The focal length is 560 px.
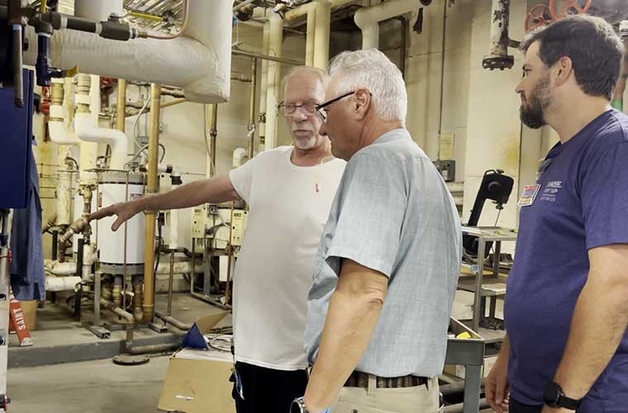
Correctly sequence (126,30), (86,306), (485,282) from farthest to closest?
(86,306)
(485,282)
(126,30)

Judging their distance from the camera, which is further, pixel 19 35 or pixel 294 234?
pixel 294 234

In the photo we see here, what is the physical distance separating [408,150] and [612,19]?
220 cm

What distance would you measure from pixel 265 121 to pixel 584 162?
14.5 ft

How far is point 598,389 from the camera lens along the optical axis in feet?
3.58

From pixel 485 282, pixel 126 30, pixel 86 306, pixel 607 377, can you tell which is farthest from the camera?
pixel 86 306

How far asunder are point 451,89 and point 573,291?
4.02 metres

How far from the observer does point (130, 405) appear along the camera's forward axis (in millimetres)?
3094

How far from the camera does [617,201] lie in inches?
40.7

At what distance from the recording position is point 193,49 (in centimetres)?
205

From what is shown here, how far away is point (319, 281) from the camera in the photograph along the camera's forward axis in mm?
1131

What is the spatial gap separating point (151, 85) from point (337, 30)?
2386 mm

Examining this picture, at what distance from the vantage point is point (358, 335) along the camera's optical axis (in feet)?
3.29

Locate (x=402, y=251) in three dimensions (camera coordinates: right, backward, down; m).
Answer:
(0.17, -1.07, 0.09)

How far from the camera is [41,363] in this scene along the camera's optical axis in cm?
367

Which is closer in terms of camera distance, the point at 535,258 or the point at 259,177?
the point at 535,258

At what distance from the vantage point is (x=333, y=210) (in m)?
1.11

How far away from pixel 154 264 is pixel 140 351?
0.93m

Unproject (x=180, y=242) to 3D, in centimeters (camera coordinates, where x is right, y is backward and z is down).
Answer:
(-144, -608, 39)

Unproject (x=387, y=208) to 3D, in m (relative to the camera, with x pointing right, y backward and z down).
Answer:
(0.13, -1.03, 0.00)

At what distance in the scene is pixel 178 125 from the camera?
6176mm

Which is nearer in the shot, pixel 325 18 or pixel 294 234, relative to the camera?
pixel 294 234

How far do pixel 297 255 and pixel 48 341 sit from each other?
2934mm
